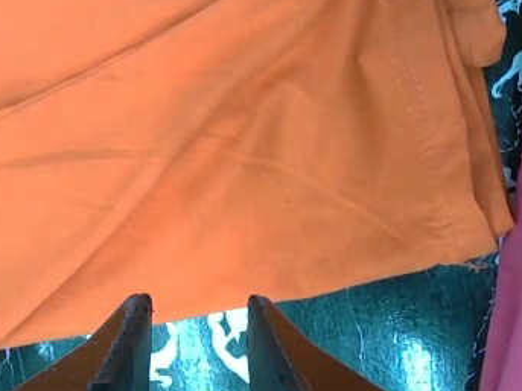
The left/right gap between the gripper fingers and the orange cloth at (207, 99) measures 0.004 meters to the right.
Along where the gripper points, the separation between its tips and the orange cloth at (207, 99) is 0.108 meters.
